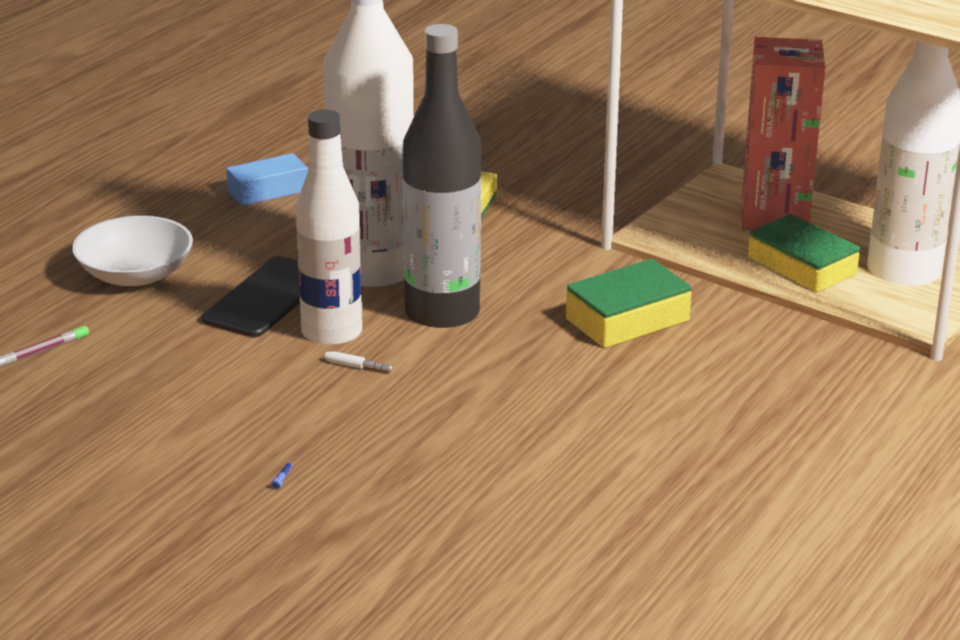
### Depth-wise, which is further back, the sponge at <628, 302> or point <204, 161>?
Point <204, 161>

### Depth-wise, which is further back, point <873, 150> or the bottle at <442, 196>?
Point <873, 150>

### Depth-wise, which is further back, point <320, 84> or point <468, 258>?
Point <320, 84>

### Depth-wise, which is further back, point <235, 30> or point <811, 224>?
Point <235, 30>

